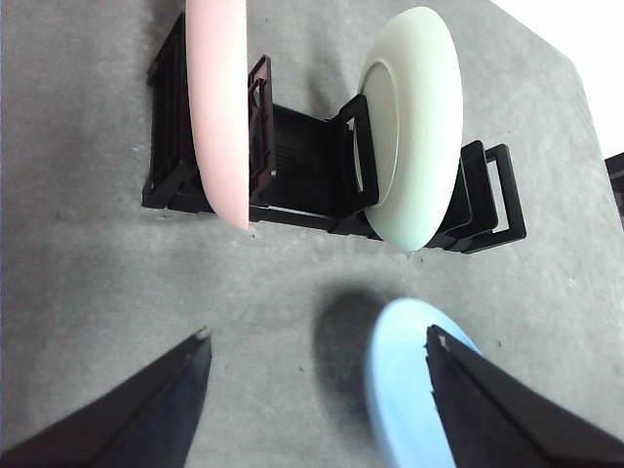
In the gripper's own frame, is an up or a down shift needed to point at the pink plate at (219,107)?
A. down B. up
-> B
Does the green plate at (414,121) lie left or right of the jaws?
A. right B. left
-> A
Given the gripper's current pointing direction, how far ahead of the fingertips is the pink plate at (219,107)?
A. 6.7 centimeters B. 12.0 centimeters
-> B
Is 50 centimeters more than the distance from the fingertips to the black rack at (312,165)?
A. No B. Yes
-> B
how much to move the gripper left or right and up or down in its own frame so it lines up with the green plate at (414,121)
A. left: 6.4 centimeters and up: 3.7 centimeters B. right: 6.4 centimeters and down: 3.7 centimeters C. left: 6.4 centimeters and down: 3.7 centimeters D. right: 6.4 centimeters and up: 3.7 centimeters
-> D
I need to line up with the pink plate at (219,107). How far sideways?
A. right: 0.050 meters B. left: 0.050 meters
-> B
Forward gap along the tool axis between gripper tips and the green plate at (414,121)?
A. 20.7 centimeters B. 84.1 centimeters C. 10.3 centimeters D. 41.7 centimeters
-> A
